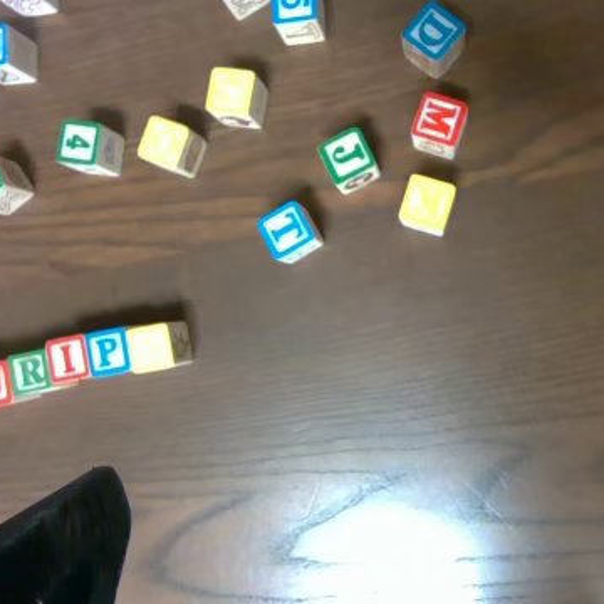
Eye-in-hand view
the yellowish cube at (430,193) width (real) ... 30 mm.
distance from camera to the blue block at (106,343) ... 368 mm.
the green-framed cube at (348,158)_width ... 29 mm.
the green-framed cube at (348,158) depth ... 354 mm.
